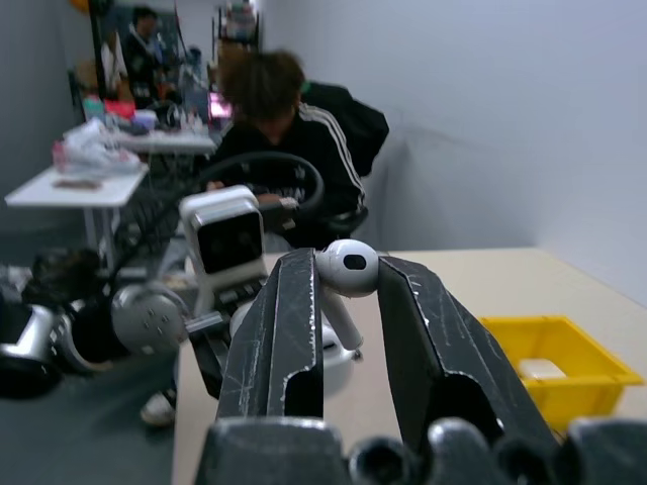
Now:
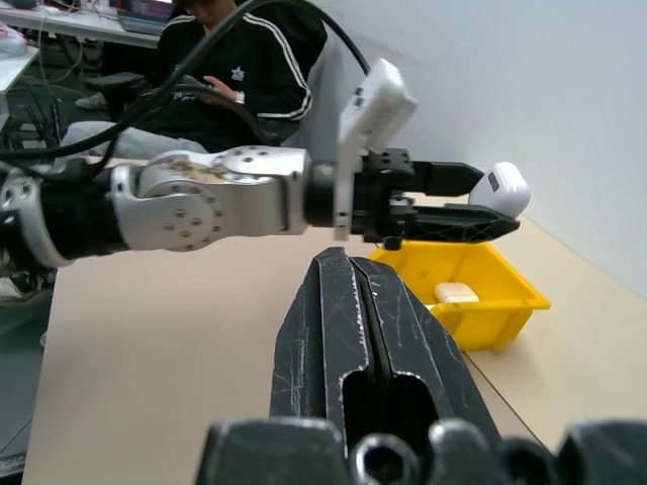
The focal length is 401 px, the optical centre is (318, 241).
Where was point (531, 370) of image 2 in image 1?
hidden
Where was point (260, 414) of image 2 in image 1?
hidden
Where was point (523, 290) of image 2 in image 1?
[611, 366]
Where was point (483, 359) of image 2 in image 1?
hidden
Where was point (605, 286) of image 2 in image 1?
out of view
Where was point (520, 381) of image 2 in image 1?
hidden
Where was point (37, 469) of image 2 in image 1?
out of view
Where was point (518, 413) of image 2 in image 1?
out of view
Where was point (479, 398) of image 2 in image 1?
on the gripper
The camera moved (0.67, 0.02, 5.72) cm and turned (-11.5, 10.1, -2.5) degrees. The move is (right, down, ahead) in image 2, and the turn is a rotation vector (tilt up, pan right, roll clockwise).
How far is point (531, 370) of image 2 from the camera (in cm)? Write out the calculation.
Match in image 1: hidden, so can't triangulate
Depth by eye ≈ 41.9 cm
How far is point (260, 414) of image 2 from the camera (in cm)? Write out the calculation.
Match in image 1: hidden, so can't triangulate
Depth by eye ≈ 31.7 cm
